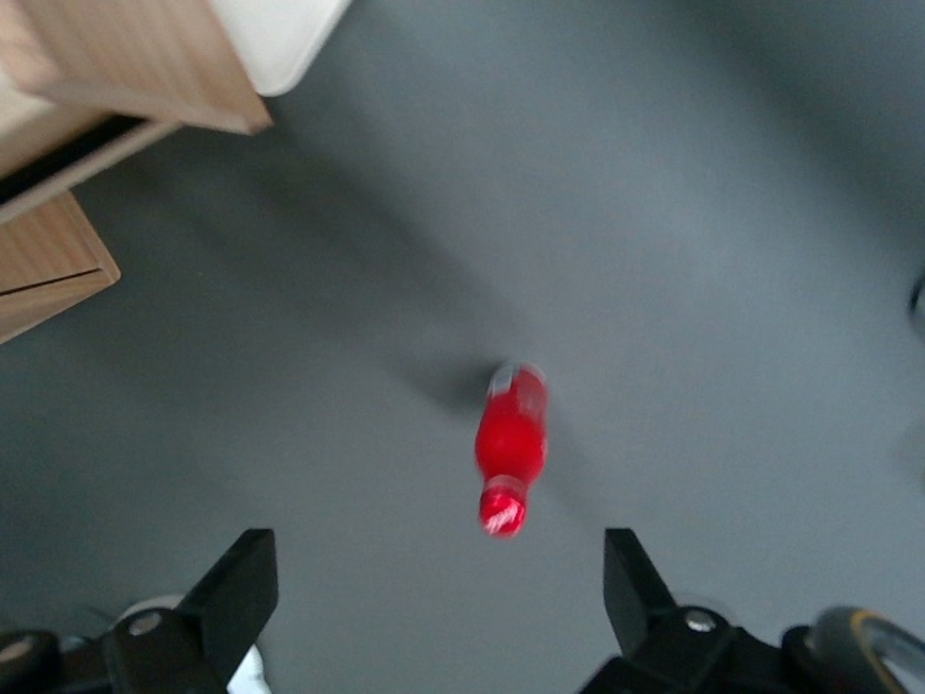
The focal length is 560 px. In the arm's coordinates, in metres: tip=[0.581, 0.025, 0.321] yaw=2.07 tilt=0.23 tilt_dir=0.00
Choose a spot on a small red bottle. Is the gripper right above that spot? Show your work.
Small red bottle: at (509, 448)
Going straight down, the gripper lands at: (503, 280)
Offset right in the image ≈ 0.011 m
Offset up in the image ≈ -0.086 m
Image right, in the arm's axes = (cos(yaw), sin(yaw)) = (cos(2.07), sin(2.07)) = (-0.479, 0.878)
Image up, in the arm's axes = (-sin(yaw), cos(yaw)) = (-0.878, -0.479)
Move = offset right × image right + offset up × image up = 0.011 × (-0.479, 0.878) + (-0.086) × (-0.878, -0.479) = (0.070, 0.051) m
New position = tip + move = (0.581, 0.025) + (0.070, 0.051) = (0.651, 0.076) m
Distance to move = √(0.070² + 0.051²) = 0.087 m
Lined up (within 0.02 m)? 0.087 ≥ 0.02, so no
